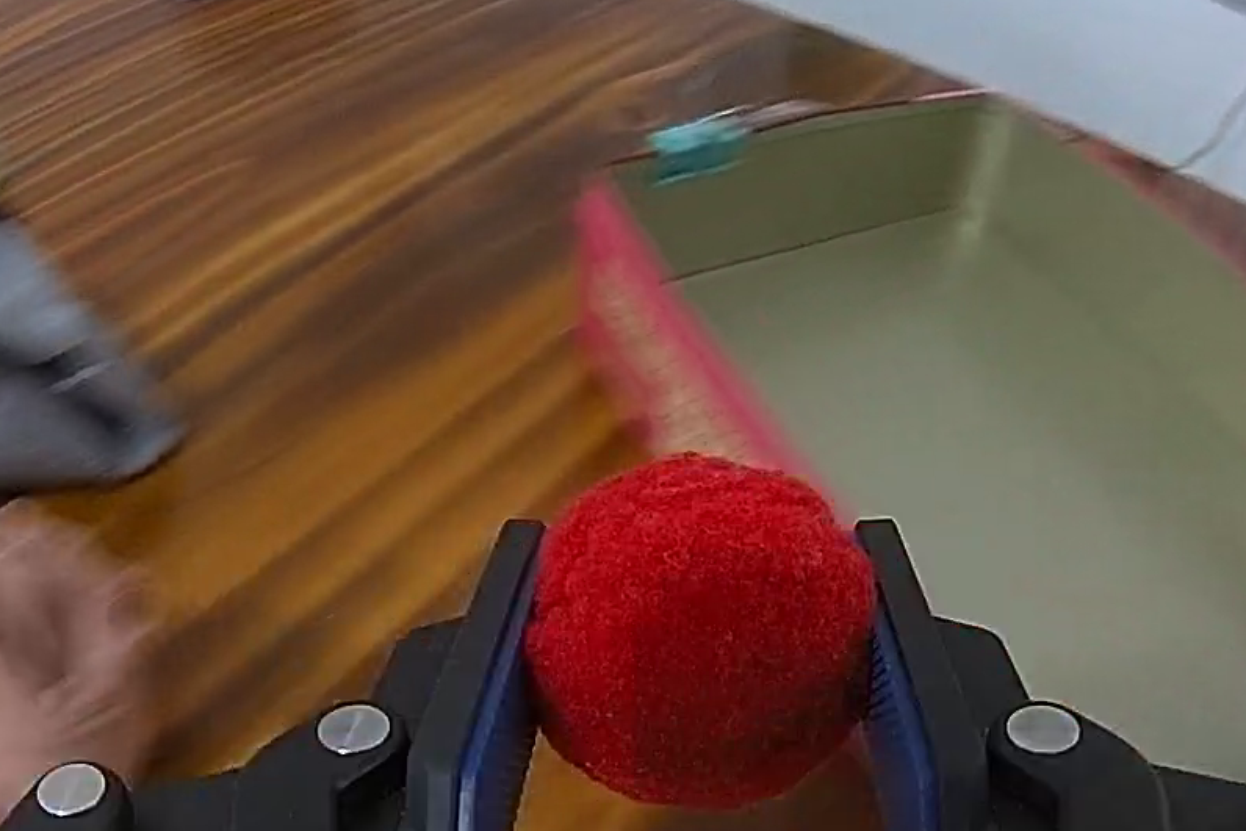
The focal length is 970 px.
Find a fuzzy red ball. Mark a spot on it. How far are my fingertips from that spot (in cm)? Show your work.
Where the fingertips would meet: at (694, 549), depth ≈ 13.1 cm
Fuzzy red ball: at (705, 600), depth ≈ 9.1 cm
Ahead = object depth - fingertip depth = 9.1 - 13.1 = -4.0 cm
Right of the fingertips ≈ 0.1 cm
Down from the fingertips ≈ -0.5 cm
Straight-line distance = √(ahead² + right² + down²) = √((-4.0)² + 0.1² + (-0.5)²) = 4.0 cm
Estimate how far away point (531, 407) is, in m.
0.279
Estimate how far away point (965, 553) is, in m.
0.251
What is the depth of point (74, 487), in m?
0.230
